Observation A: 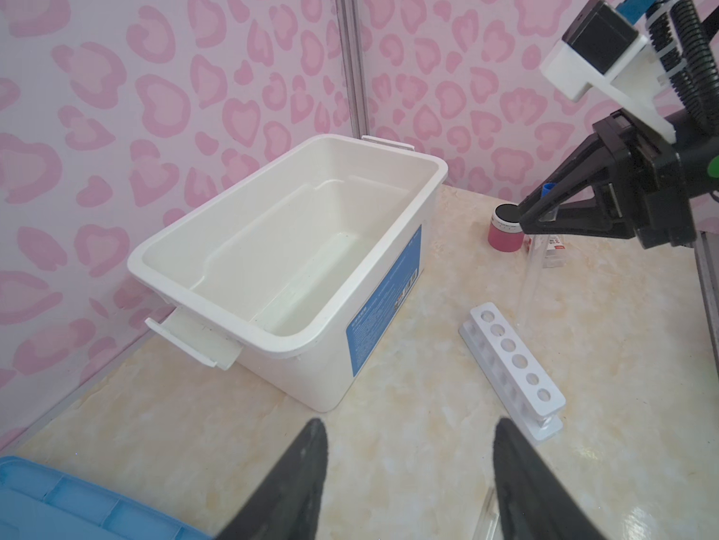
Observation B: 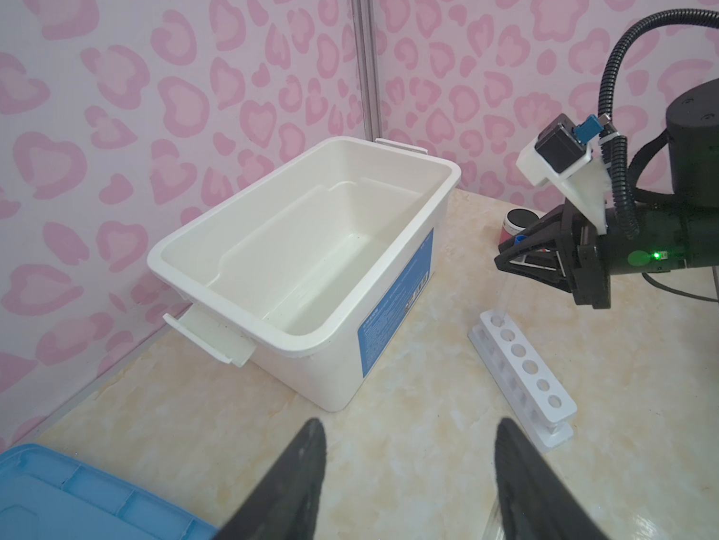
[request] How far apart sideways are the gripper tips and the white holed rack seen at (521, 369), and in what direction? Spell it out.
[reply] Right thirteen centimetres
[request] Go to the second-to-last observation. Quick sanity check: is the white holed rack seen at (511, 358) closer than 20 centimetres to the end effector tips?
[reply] No
